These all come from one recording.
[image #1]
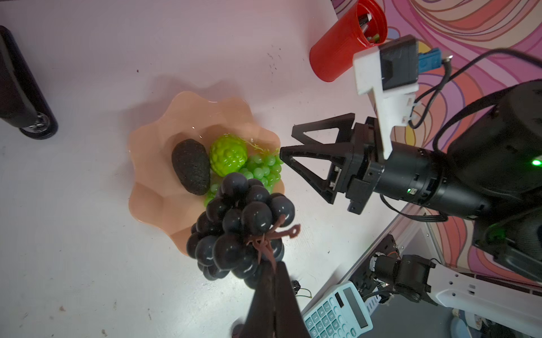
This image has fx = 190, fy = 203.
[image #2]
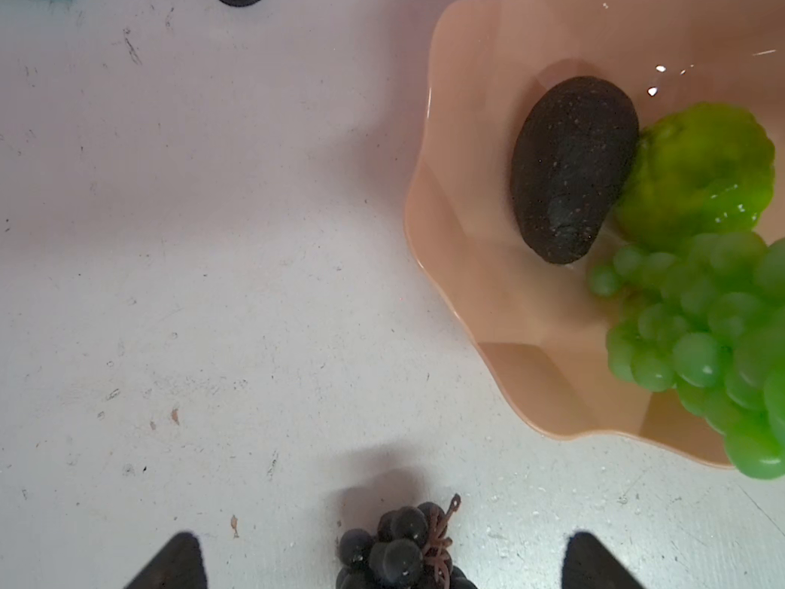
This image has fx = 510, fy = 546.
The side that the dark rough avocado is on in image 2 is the right.
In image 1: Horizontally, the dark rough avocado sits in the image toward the left.
